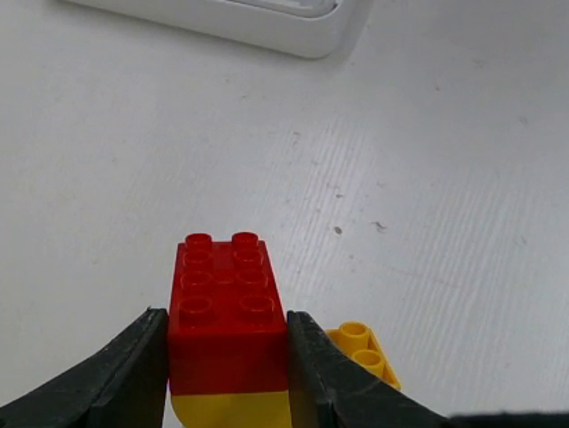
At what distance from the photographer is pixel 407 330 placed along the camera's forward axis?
33.7 cm

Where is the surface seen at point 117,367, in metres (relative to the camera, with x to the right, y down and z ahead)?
(-0.031, 0.029, 0.097)

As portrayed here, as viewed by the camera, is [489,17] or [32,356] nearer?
[32,356]

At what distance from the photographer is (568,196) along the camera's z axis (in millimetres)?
357

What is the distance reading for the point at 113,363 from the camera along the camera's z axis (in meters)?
0.100

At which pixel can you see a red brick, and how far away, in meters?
(229, 299), 0.150 meters

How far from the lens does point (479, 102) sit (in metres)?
0.388

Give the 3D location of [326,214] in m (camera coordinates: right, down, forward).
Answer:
(0.028, 0.001, 0.371)

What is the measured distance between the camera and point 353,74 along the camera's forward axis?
1.340ft

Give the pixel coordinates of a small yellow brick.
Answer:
[365,350]

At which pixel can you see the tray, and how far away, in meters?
[214, 13], 0.407 meters

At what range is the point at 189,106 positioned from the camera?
1.366 feet

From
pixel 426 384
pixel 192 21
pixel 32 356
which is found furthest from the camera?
pixel 192 21

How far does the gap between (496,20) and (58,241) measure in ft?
1.159

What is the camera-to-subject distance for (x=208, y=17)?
414mm

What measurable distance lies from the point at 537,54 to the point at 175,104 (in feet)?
0.852

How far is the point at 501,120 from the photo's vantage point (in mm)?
381

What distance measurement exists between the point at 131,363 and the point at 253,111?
32.4cm

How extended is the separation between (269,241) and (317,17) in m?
0.153

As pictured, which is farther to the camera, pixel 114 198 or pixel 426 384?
pixel 114 198
